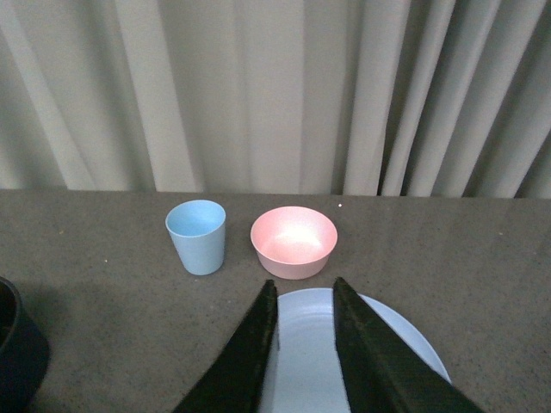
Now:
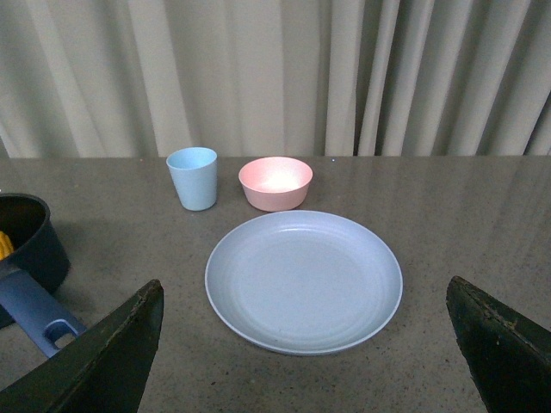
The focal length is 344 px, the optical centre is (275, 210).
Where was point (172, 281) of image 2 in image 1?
[174, 386]
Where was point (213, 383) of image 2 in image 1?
out of view
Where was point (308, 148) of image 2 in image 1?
[326, 184]
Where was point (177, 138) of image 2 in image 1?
[178, 172]
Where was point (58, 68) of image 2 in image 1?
[38, 94]
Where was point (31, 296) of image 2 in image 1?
out of view
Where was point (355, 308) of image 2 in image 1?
out of view
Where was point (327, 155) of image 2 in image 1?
[347, 193]
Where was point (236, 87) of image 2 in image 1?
[247, 119]
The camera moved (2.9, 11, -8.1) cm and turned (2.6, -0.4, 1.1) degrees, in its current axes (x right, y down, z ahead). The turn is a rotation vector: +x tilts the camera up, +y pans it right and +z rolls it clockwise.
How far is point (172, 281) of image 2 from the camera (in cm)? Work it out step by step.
Same point in image 1: (174, 386)
Lens distortion: small
Corrected for the turn = (174, 386) rotated by (-2.6, 0.4, -1.1) degrees = (178, 408)
Shift in y = 408 - 281 = 127 px
Pixels from centre = 408 - 210 = 198 px
Depth = (focal length · move down - pixels from centre · move ahead) / shift = (344 · 11 - 198 · (-8.1)) / 127 = (3784 - (-1603.8)) / 127 = 5387.8 / 127 = 42.4 cm
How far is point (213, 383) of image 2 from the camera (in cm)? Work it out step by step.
Same point in image 1: out of view, so can't triangulate
Depth by eye ≈ 31.1 cm
